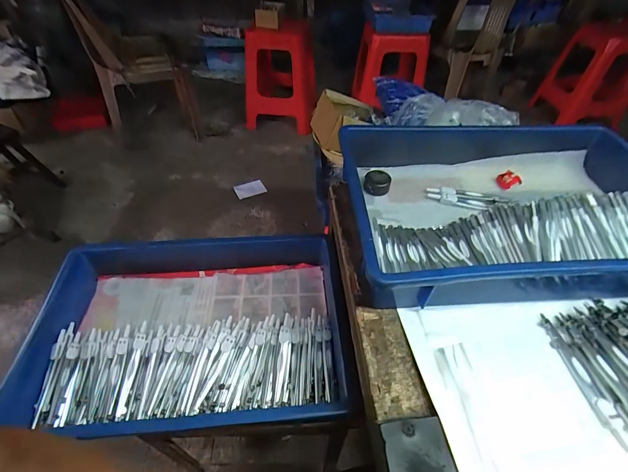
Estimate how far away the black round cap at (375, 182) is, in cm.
49.2
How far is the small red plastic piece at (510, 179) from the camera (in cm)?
49.6
